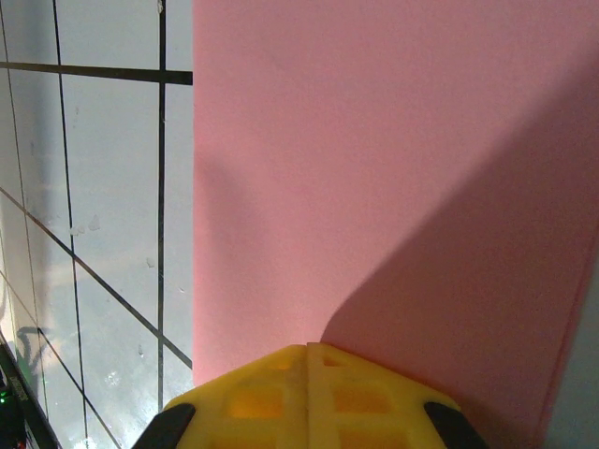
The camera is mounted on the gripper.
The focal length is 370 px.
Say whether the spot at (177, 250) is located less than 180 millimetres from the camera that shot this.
Yes.

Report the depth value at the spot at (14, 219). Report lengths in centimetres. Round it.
30 centimetres.

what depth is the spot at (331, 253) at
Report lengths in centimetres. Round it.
9 centimetres.

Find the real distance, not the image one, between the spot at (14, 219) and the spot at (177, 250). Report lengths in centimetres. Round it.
26 centimetres.

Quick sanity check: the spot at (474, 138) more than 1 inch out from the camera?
Yes.

